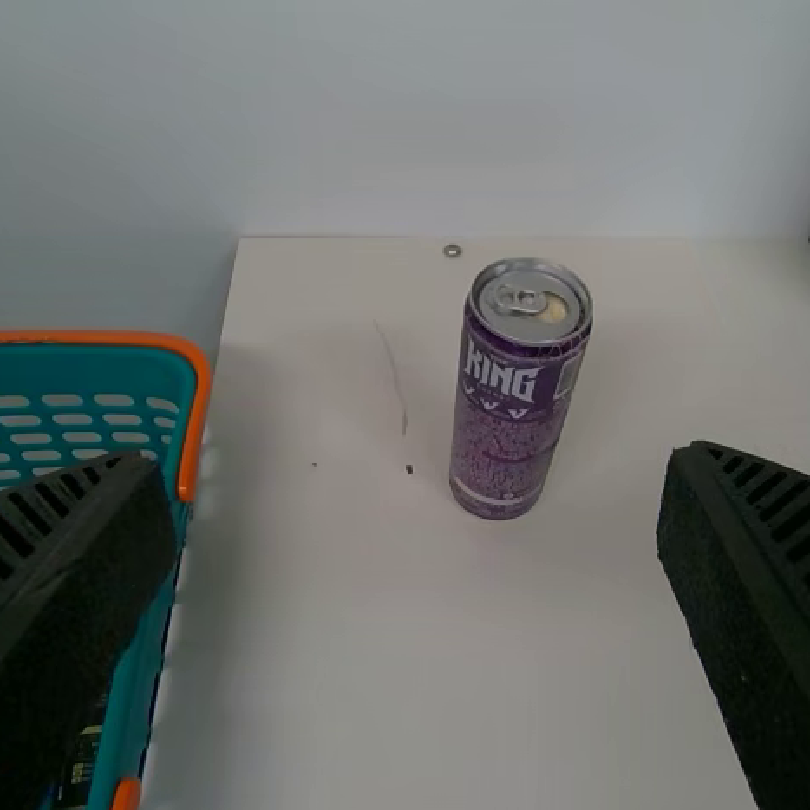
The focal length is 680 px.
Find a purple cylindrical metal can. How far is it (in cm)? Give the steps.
Position in the image: (529, 307)
Endpoints: (458, 372), (568, 405)
Size in the image = √((568 - 458)² + (405 - 372)²) = 115 px
Actual size ≈ 5.4 cm
Depth = focal length · actual size / size in the image = 680 · 5.4 / 115 = 31.9 cm
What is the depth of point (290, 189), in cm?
50.6
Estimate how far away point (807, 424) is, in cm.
45.7
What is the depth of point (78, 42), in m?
0.42
